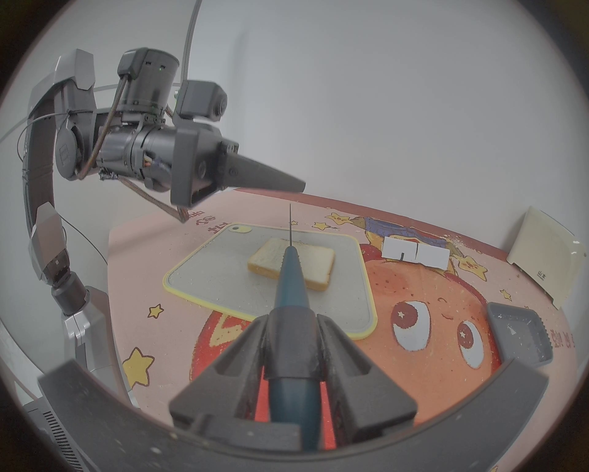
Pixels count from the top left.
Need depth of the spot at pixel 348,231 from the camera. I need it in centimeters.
31.8
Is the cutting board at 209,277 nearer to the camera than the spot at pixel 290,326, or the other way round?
spot at pixel 290,326
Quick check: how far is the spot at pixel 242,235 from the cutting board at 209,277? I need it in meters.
0.114
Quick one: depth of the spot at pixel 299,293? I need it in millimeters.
85
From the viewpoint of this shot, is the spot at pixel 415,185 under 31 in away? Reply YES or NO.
YES
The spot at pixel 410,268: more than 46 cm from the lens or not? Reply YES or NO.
NO
